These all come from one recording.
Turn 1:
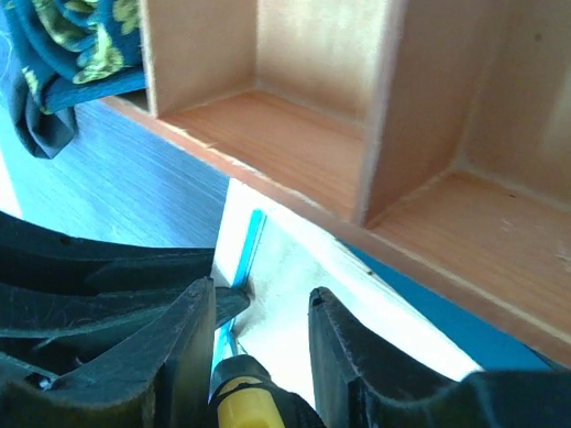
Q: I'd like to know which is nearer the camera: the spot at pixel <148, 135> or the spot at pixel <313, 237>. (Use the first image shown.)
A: The spot at pixel <313, 237>, it seems.
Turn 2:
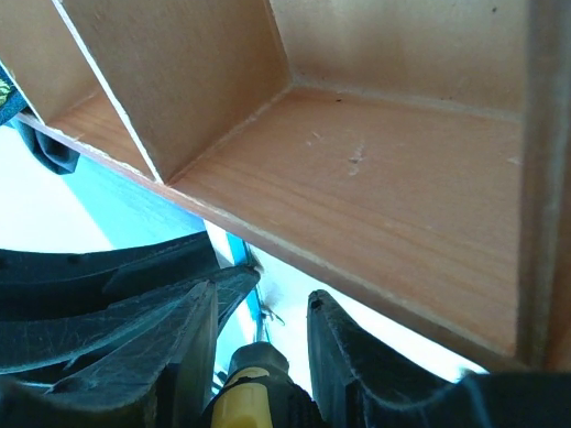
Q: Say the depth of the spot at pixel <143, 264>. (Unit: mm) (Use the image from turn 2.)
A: Approximately 227 millimeters.
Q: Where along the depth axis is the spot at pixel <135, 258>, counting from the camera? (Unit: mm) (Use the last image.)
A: Around 228 millimeters.
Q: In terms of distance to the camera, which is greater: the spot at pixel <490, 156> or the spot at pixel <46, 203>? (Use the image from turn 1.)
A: The spot at pixel <46, 203> is the more distant one.
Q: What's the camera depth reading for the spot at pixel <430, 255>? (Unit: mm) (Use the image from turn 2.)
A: 71 millimeters from the camera.
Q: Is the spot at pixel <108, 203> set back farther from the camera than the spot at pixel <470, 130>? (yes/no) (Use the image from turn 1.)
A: Yes
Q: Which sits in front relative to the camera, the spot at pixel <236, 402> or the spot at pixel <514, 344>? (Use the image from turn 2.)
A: Should be the spot at pixel <514, 344>.
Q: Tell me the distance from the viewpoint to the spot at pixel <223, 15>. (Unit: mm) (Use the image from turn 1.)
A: Close to 161 millimeters.
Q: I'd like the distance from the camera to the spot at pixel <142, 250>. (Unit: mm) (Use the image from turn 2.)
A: Its depth is about 231 millimeters.
